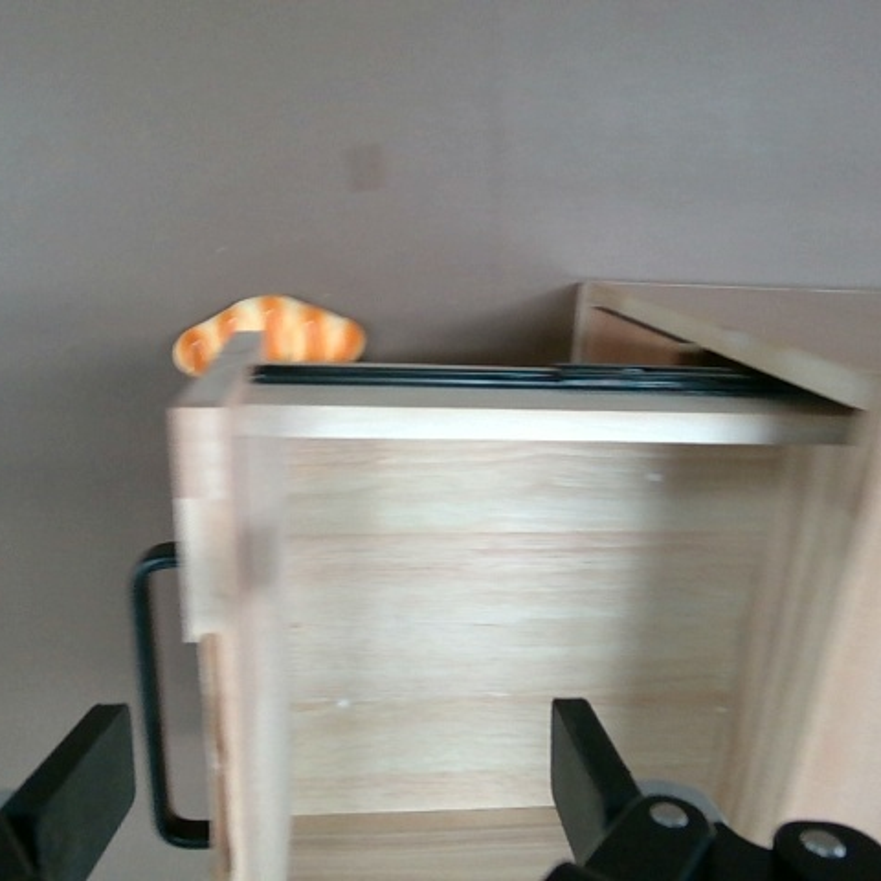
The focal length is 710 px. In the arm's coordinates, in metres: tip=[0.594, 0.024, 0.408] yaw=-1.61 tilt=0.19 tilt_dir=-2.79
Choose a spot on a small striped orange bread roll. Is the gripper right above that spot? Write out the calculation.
Small striped orange bread roll: pixel (301, 331)
Spot straight below the gripper: (331, 348)
Error right in the image ≈ -0.022 m
Error up in the image ≈ 0.013 m
Image right, in the arm's axes = (cos(yaw), sin(yaw)) = (cos(-1.61), sin(-1.61)) = (-0.039, -0.999)
Image up, in the arm's axes = (-sin(yaw), cos(yaw)) = (0.999, -0.039)
Move = error right × image right + error up × image up = -0.022 × (-0.039, -0.999) + 0.013 × (0.999, -0.039) = (0.014, 0.021) m
Goal = tip + move = (0.594, 0.024) + (0.014, 0.021) = (0.608, 0.045) m
Length of the move = √(0.014² + 0.021²) = 0.025 m
Lined up (within 0.02 m)? 0.025 ≥ 0.02, so no
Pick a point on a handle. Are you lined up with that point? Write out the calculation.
Handle: pixel (184, 834)
Spot straight below the gripper: (331, 348)
Error right in the image ≈ -0.084 m
Error up in the image ≈ -0.200 m
Image right, in the arm's axes = (cos(yaw), sin(yaw)) = (cos(-1.61), sin(-1.61)) = (-0.039, -0.999)
Image up, in the arm's axes = (-sin(yaw), cos(yaw)) = (0.999, -0.039)
Move = error right × image right + error up × image up = -0.084 × (-0.039, -0.999) + (-0.200) × (0.999, -0.039) = (-0.197, 0.092) m
Goal = tip + move = (0.594, 0.024) + (-0.197, 0.092) = (0.397, 0.116) m
Length of the move = √((-0.197)² + 0.092²) = 0.217 m
Lined up (within 0.02 m)? 0.217 ≥ 0.02, so no
